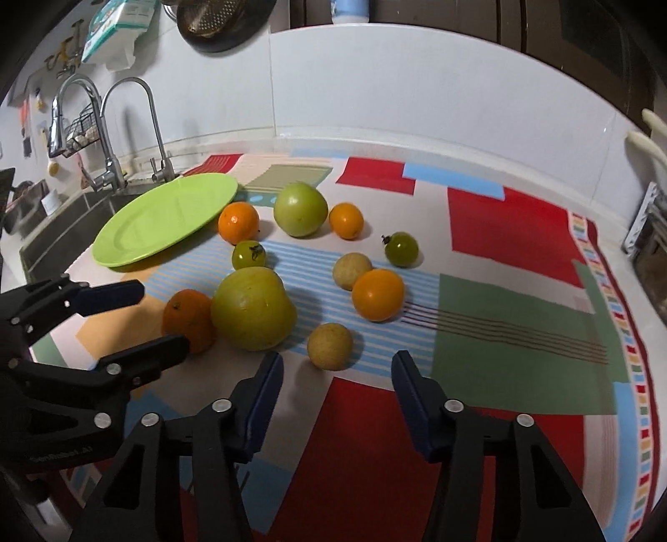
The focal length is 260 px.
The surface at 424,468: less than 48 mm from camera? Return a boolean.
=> false
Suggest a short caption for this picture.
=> Robot grippers facing a kitchen counter
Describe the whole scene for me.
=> Several green, orange and tan round items that look like fruit and vegetables sit on a colourful patchwork-patterned cloth, with a bright green plate behind them. A metal sink with a curved faucet is on the left, against a white wall with a dark pan hanging above. Black gripper parts reach in from the left and bottom of the view.
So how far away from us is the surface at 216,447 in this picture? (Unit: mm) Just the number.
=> 54
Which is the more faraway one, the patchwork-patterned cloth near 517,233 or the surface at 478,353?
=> patchwork-patterned cloth near 517,233
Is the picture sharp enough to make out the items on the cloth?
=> Yes, the items on the cloth are reasonably clear and evenly lit.
